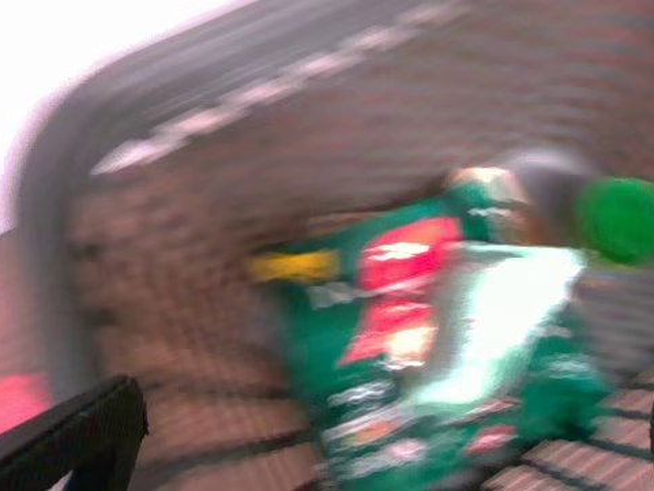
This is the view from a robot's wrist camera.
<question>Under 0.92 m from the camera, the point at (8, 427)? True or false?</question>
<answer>True.</answer>
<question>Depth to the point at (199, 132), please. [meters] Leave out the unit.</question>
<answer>0.231</answer>
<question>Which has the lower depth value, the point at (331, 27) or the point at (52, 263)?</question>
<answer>point at (52, 263)</answer>
